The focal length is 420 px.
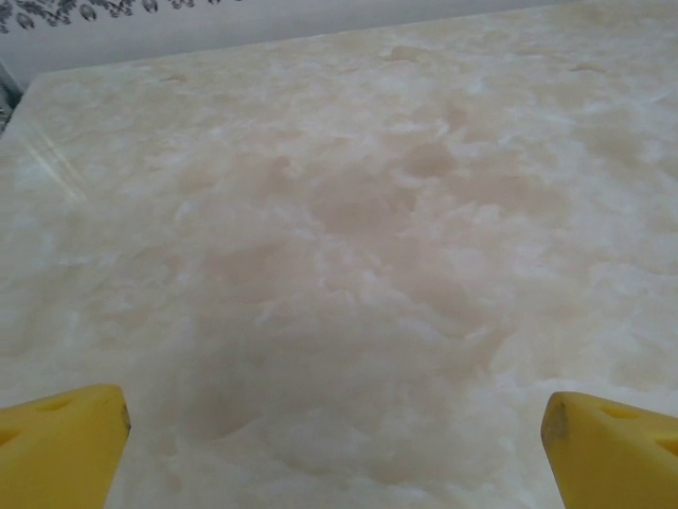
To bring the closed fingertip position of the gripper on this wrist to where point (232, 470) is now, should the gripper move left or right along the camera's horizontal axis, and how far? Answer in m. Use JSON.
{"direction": "left", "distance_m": 0.047}

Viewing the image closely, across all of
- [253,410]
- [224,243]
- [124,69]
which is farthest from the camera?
[124,69]

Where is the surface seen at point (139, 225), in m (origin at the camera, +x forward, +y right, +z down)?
(0.289, -0.134, -0.023)

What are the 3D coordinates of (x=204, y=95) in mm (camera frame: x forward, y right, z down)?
(372, -114, -145)

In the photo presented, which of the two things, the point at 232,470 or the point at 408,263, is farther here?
the point at 408,263

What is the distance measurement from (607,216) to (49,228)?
0.38 meters

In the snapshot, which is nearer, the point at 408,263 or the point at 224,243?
the point at 408,263

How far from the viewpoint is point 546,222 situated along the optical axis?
26.2 cm

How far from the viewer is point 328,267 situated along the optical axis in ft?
0.84

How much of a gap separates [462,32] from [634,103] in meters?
0.17

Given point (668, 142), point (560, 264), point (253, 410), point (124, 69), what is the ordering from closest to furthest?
point (253, 410)
point (560, 264)
point (668, 142)
point (124, 69)

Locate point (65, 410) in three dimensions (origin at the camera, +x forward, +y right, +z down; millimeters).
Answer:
(79, -51, 29)

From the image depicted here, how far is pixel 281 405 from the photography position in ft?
0.69

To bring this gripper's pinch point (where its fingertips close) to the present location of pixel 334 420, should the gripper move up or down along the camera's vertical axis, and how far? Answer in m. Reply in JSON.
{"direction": "down", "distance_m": 0.045}

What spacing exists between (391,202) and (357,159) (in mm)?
49

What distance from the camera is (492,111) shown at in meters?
0.33

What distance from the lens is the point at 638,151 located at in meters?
0.29

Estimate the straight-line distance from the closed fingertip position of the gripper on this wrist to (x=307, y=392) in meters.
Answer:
0.12

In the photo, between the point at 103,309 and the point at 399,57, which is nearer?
the point at 103,309

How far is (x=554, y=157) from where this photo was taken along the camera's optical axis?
0.962 ft

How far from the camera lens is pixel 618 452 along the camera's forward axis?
2.79 inches

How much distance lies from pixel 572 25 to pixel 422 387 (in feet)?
1.25

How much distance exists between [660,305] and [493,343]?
0.313ft

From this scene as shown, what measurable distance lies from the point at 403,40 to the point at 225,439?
37.4 cm

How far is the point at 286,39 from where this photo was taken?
1.361 ft

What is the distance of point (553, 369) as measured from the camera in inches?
8.22

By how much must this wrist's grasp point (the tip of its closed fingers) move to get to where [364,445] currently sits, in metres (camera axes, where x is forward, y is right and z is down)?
(0.102, 0.015, 0.054)
